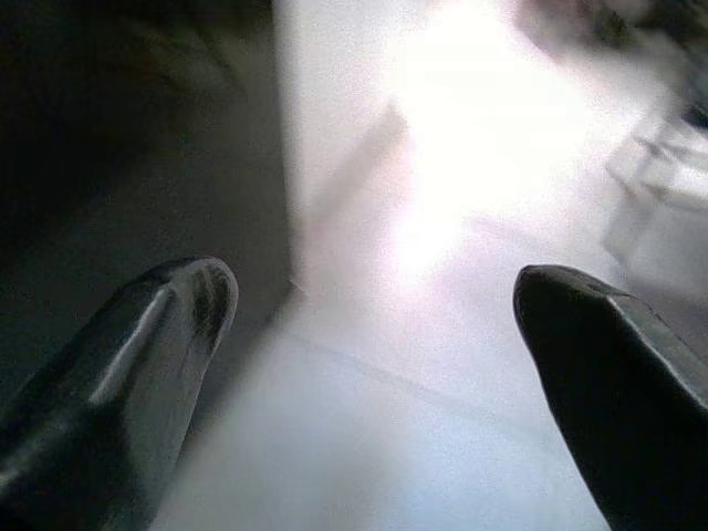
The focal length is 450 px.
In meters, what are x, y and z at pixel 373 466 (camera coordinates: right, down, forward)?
(0.034, 0.365, 0.792)

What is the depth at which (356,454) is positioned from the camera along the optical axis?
801 mm

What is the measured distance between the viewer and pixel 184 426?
0.259ft

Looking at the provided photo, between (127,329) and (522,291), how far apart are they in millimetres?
78

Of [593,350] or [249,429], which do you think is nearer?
[593,350]

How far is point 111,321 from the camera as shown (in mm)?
66

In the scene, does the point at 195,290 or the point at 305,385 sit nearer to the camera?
the point at 195,290

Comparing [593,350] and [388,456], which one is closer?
[593,350]

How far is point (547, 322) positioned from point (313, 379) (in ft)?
2.720

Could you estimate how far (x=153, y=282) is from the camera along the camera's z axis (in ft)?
0.244

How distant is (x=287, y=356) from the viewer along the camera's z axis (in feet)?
2.989

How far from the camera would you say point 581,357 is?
0.249ft

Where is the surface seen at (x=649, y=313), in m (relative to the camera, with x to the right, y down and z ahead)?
(0.047, 0.008, 0.070)

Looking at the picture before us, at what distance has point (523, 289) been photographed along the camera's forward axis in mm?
98

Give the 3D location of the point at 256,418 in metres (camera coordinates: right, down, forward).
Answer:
(-0.183, 0.295, 0.835)

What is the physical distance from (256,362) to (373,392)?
24.4 cm

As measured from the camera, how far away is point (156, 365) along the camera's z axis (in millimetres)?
67

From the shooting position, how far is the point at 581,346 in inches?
2.97

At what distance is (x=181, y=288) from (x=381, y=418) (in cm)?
81.5

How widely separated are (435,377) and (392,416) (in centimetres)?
11.6
